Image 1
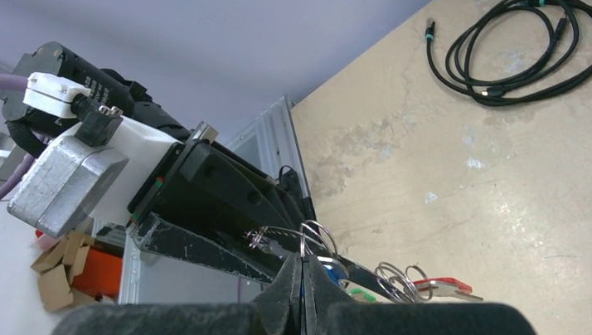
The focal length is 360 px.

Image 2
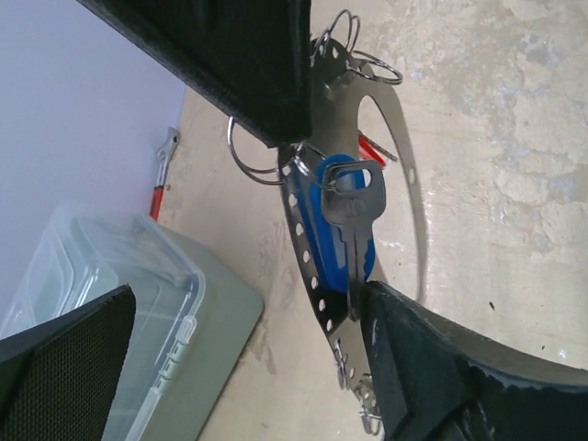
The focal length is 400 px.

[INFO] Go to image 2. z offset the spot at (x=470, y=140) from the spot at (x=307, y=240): 252mm
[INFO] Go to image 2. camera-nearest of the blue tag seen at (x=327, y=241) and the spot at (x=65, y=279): The blue tag seen at (x=327, y=241)
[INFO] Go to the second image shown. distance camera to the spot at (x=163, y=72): 815mm
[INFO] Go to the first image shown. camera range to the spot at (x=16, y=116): 218mm
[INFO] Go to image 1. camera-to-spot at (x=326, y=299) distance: 85mm
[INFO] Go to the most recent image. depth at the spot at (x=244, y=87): 90mm
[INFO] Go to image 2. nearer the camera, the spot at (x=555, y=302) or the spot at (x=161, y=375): The spot at (x=555, y=302)
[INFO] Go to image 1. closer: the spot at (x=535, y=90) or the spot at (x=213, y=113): The spot at (x=535, y=90)
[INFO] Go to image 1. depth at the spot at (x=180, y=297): 730mm
